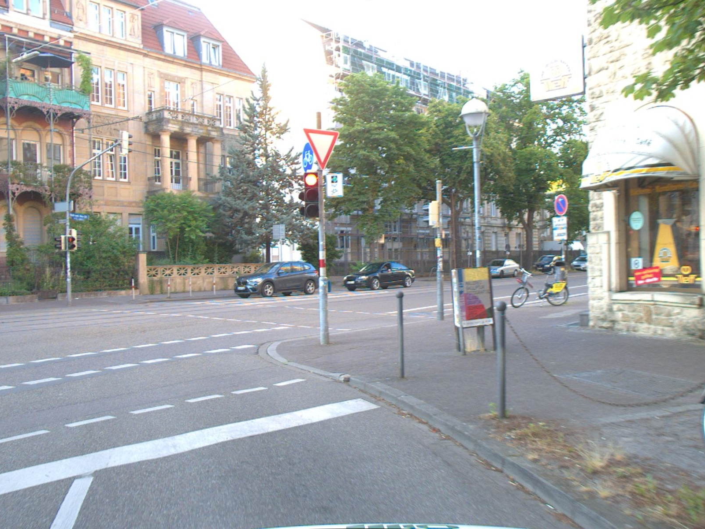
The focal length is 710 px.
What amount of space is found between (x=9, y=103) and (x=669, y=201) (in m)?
31.3

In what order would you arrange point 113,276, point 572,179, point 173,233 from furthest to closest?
point 572,179 → point 173,233 → point 113,276

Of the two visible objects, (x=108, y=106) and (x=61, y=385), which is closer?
(x=61, y=385)

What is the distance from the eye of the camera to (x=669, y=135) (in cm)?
1038

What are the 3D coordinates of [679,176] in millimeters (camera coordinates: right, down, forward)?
(4843, -1245, 10436)

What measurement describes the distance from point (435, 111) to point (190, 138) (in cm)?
1831

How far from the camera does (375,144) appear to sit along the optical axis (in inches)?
1699

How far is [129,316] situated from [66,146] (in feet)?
69.2

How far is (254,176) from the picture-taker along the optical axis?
42.5m

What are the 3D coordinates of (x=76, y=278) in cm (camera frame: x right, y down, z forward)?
(-1313, 64, 3405)

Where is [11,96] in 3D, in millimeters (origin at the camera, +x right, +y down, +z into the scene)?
(-16592, -7785, 34872)

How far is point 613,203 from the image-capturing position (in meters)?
12.2

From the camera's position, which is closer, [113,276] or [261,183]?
[113,276]

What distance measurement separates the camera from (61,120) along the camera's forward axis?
38.9m

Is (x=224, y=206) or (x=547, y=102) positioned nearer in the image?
(x=547, y=102)

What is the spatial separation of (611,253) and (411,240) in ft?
175

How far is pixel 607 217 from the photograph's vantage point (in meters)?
12.4

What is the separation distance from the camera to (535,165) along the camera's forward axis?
181 ft

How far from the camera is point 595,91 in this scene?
12.5 m

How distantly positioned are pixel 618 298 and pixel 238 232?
3323 centimetres

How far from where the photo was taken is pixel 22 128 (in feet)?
122

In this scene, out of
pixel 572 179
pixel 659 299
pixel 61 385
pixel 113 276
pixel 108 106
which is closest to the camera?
pixel 61 385

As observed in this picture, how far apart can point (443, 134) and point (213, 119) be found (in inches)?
648
